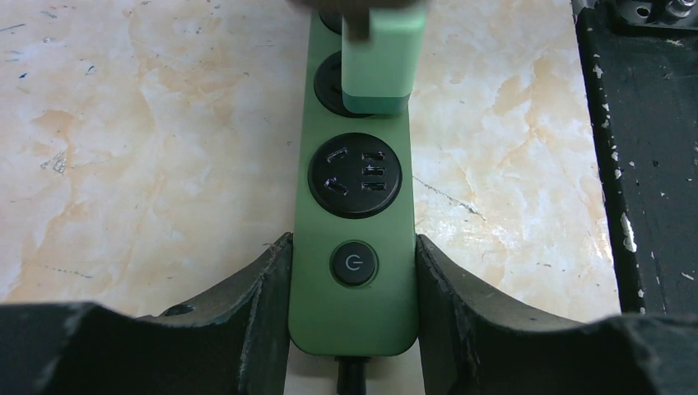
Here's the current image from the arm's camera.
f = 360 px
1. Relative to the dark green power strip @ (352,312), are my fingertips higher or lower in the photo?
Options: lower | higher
higher
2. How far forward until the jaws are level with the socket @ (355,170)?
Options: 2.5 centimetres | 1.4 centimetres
1.4 centimetres
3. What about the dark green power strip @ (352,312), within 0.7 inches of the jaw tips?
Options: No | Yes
No
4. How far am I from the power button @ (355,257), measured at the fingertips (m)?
0.024 metres.
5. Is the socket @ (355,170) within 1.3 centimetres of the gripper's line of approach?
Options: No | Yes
No
